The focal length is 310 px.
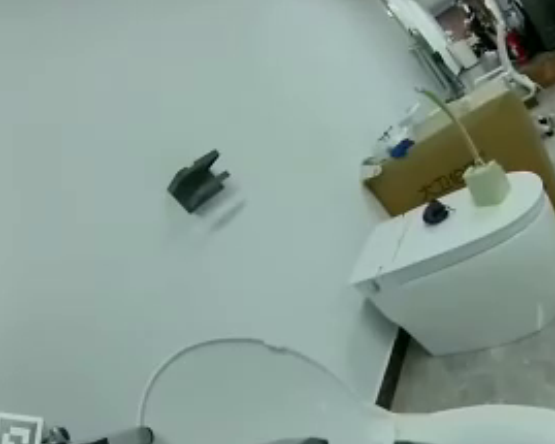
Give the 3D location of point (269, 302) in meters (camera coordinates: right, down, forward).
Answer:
(-0.031, 0.252, 0.978)

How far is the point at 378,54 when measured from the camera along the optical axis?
9.104ft

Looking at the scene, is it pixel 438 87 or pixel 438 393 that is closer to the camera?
pixel 438 393

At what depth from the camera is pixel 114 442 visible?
0.30m

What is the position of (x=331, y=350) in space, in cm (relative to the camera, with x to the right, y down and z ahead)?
(17.7, 44.7, 102.0)

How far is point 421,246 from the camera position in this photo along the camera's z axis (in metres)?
0.89

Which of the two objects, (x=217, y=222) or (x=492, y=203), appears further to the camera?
(x=217, y=222)

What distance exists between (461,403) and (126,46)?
5.705 ft

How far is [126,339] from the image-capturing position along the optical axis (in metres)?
0.71

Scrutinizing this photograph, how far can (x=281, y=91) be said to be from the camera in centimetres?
153.1

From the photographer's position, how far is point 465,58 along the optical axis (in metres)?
4.56

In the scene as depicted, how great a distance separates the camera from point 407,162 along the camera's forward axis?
1.42m

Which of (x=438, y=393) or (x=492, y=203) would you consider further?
(x=438, y=393)

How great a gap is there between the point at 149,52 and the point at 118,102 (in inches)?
11.75

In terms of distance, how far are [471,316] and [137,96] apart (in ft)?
4.38

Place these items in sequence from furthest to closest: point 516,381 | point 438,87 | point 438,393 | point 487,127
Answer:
point 438,87 → point 487,127 → point 438,393 → point 516,381

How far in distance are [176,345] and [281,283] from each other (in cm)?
40.2

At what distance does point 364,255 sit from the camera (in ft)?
3.79

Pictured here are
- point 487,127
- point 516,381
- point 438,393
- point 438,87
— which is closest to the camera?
point 516,381

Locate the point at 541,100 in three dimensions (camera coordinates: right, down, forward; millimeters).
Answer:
(2617, -1437, 2498)

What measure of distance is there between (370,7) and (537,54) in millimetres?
2121

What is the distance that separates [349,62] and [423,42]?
261.0cm

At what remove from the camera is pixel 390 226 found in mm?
1195
